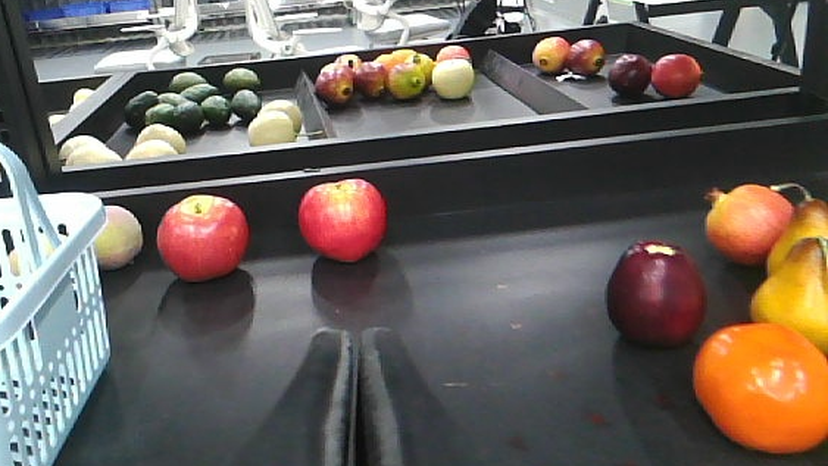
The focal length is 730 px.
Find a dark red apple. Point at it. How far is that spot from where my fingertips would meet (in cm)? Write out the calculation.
Where the fingertips would meet: at (353, 384), depth ≈ 12.0 cm
Dark red apple: at (656, 291), depth ≈ 57.3 cm
Ahead = object depth − fingertip depth = 57.3 − 12.0 = 45.3 cm
Right of the fingertips ≈ 23.8 cm
Down from the fingertips ≈ 3.9 cm
Distance = √(ahead² + right² + down²) = √(45.3² + 23.8² + 3.9²) = 51.3 cm
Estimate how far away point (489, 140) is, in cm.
101.2
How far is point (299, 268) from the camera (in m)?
0.816
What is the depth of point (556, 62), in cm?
154.3
